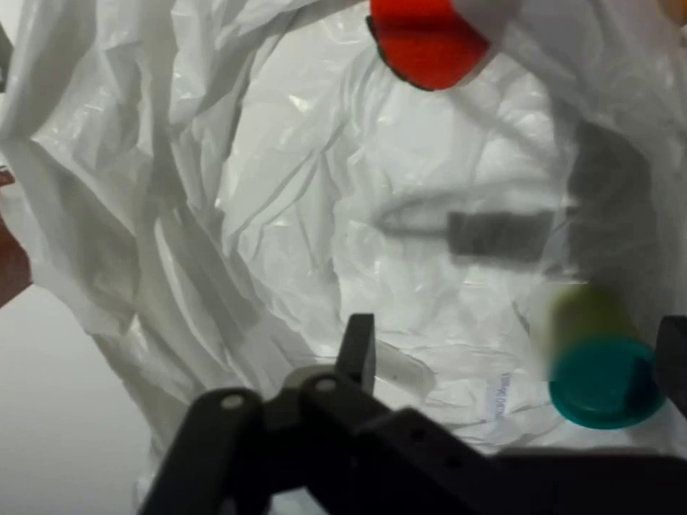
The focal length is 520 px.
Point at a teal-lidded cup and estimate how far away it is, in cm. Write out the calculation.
Location: (605, 392)
Endpoints: (605, 288), (607, 429)
Apparent size = sqrt((607 - 605)^2 + (429 - 288)^2) = 141 px
Physical size: about 6.8 cm
Distance from the camera = focal length * physical size / apparent size = 520 * 6.8 / 141 = 25.1 cm
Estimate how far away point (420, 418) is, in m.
0.096
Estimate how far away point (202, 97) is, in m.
0.220
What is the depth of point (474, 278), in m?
0.275
